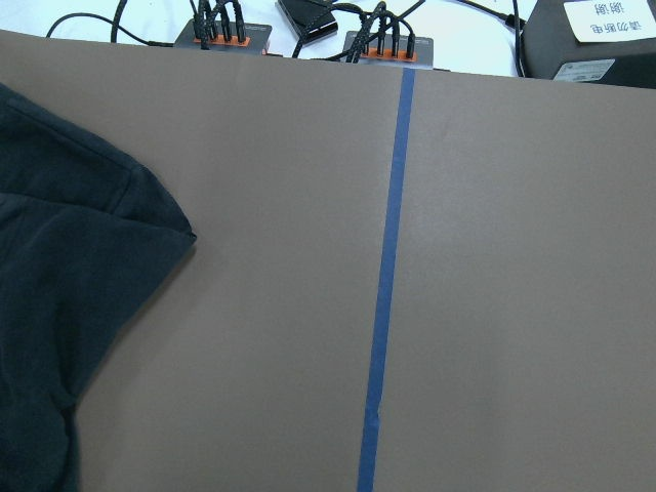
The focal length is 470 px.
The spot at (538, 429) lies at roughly 30.1 cm from the camera.
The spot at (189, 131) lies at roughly 37.8 cm from the camera.
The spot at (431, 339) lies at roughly 32.1 cm from the camera.
